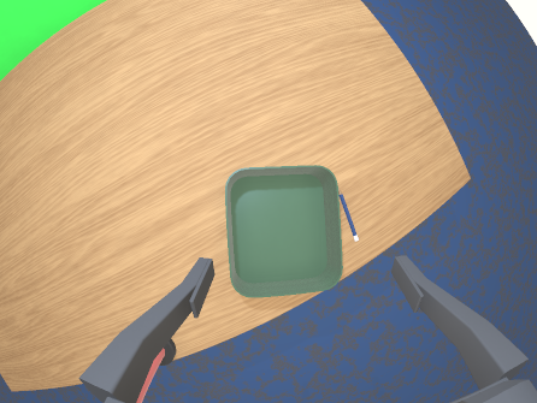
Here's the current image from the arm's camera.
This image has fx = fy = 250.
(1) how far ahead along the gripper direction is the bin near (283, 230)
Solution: Still 34 cm.
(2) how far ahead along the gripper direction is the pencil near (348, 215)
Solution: Still 37 cm.
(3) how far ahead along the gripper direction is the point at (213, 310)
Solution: Still 26 cm.
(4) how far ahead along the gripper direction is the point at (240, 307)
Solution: Still 27 cm.
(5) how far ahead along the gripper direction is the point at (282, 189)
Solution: Still 38 cm.
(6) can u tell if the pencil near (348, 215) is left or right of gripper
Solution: Easy: right.
